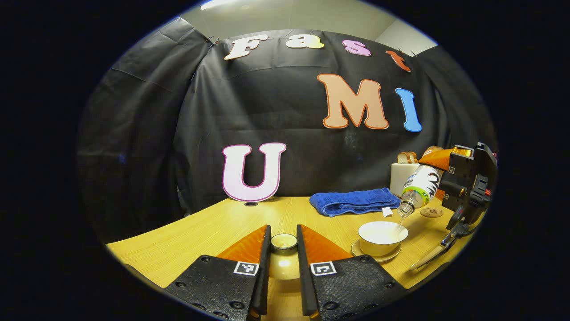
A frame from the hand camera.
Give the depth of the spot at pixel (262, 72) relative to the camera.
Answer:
0.647 meters
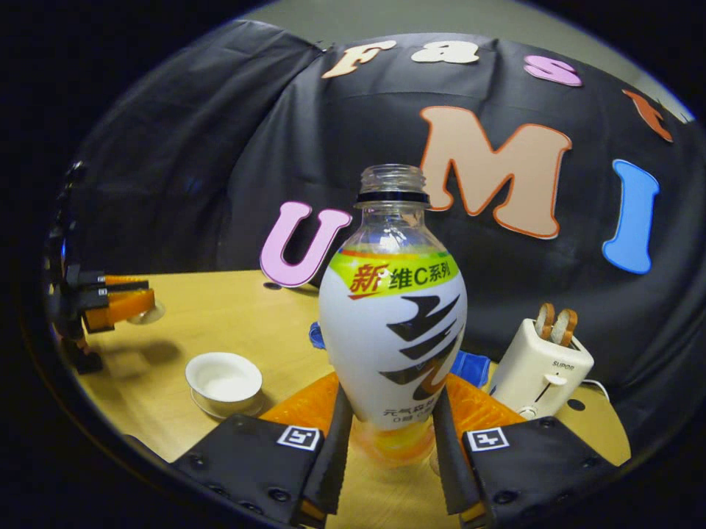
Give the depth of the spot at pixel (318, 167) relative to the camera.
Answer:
0.798 meters
